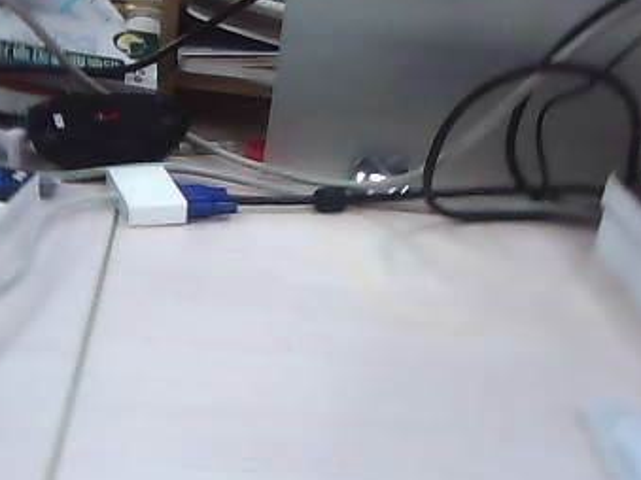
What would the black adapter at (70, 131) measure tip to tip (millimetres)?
Roughly 111 millimeters at its longest.

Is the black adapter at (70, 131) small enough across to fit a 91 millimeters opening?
yes

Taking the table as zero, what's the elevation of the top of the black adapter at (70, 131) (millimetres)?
It reaches 43 millimeters.

